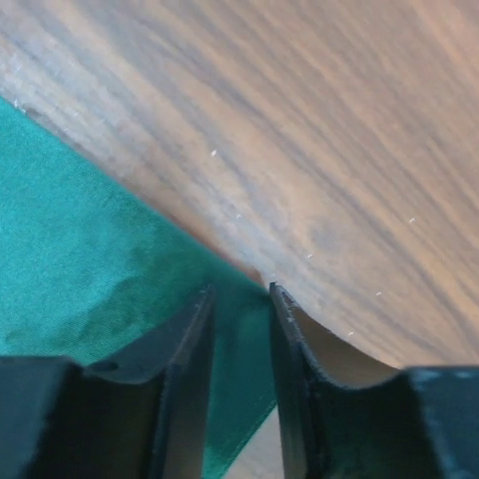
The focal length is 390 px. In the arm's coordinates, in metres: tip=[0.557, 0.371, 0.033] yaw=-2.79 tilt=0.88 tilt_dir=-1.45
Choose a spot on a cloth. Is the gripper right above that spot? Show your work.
Cloth: pixel (42, 259)
Spot straight below the gripper: (237, 291)
Error right in the image ≈ -0.071 m
Error up in the image ≈ 0.013 m
Image right, in the arm's axes = (cos(yaw), sin(yaw)) = (cos(-2.79), sin(-2.79)) = (-0.939, -0.344)
Image up, in the arm's axes = (-sin(yaw), cos(yaw)) = (0.344, -0.939)
Move = error right × image right + error up × image up = -0.071 × (-0.939, -0.344) + 0.013 × (0.344, -0.939) = (0.071, 0.012) m
Target = tip + move = (0.557, 0.371) + (0.071, 0.012) = (0.628, 0.383) m
Distance to move = √(0.071² + 0.012²) = 0.072 m
Lined up (within 0.02 m)? 0.072 ≥ 0.02, so no
